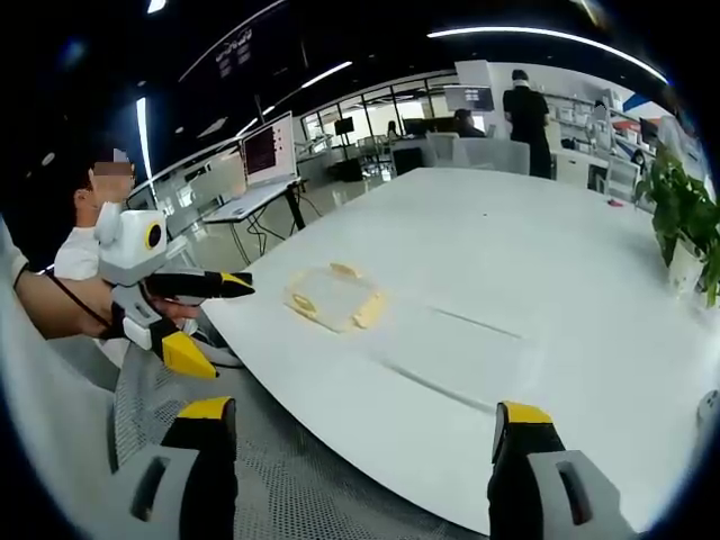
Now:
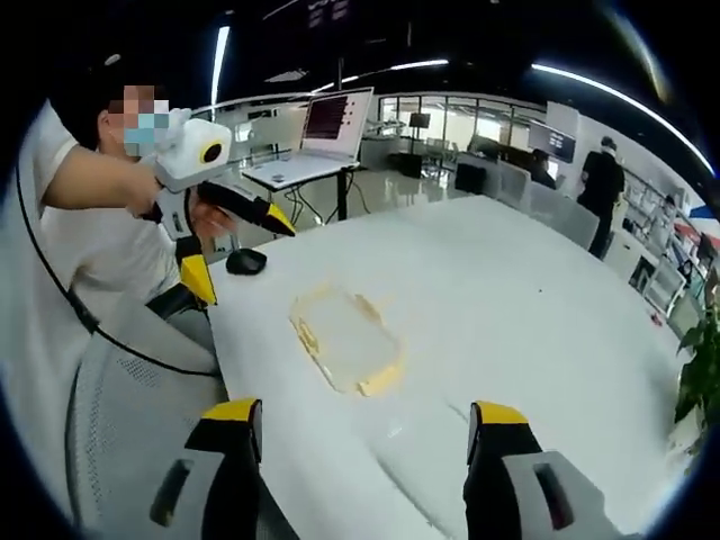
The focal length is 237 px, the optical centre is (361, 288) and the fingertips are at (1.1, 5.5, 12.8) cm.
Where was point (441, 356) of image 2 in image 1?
[414, 281]
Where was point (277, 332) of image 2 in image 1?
[277, 316]
